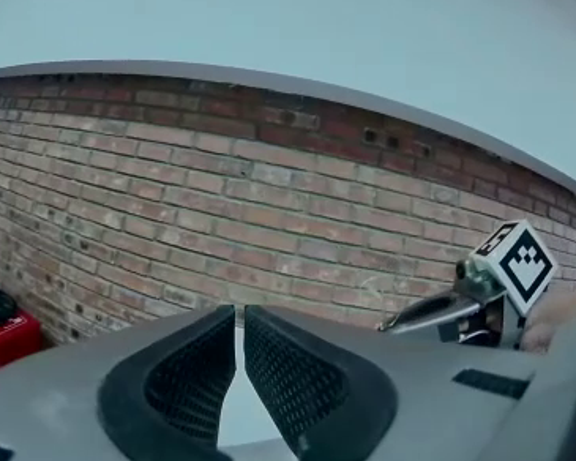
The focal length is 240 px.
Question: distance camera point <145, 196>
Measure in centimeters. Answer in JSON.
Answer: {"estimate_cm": 61.2}

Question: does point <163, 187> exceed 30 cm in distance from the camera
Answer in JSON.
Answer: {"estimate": true}

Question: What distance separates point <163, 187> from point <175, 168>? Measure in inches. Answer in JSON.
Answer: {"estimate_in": 2.7}

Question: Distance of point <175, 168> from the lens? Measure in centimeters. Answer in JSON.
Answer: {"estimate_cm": 61.3}

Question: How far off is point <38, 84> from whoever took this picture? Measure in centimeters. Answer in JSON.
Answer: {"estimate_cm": 50.1}

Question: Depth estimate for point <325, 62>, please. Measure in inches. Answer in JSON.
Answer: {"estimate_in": 19.4}

